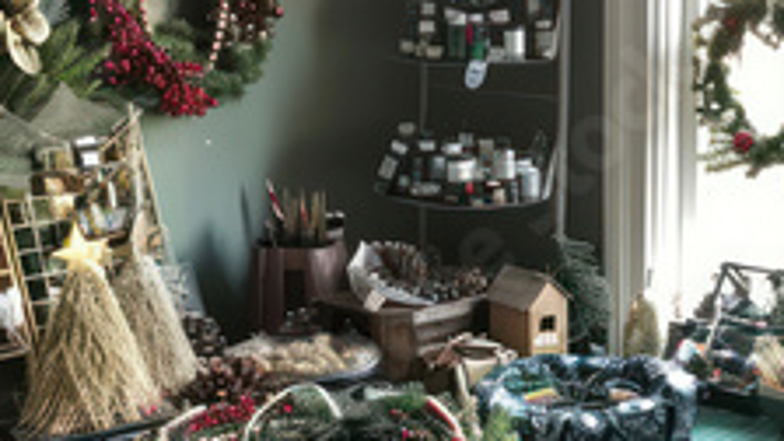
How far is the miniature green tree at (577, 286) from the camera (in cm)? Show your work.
Endpoints: (566, 235), (597, 352)
True size ≈ 27.0 cm
Apparent size = √((597 - 566)² + (352 - 235)²) = 121 px
Focal length ≈ 1450 px
Depth = focal length × true size / apparent size = 1450 × 27.0 / 121 = 323.6 cm
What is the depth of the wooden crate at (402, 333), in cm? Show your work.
Endpoints: (325, 323), (484, 330)
True size ≈ 33.4 cm
Apparent size = √((484 - 325)² + (330 - 323)²) = 159 px
Depth = focal length × true size / apparent size = 1450 × 33.4 / 159 = 304.6 cm
